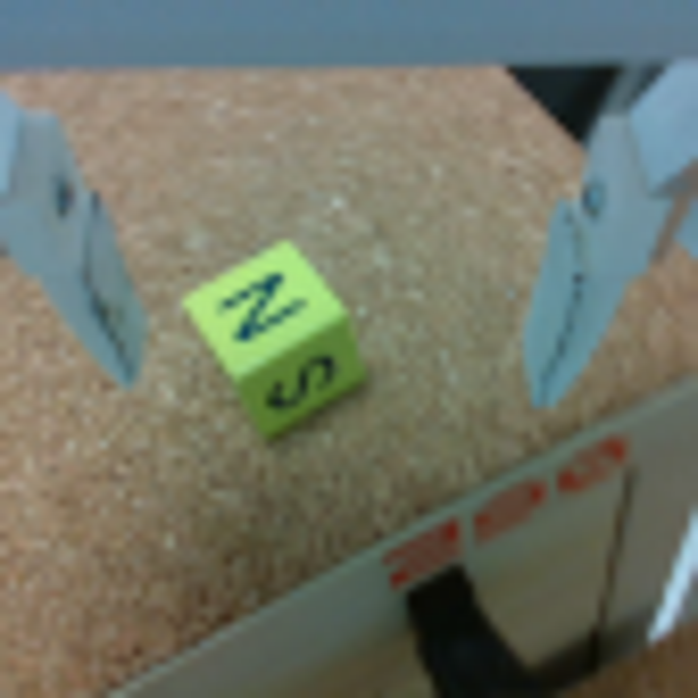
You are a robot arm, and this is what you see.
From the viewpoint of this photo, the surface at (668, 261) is 25.8 centimeters away.
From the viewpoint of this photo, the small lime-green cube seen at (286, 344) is 22.3 centimeters away.
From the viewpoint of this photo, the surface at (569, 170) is 28.5 centimeters away.
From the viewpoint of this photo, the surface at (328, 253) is 28.3 centimeters away.
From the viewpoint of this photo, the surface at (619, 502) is 28.7 centimeters away.
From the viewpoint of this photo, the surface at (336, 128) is 31.7 centimeters away.
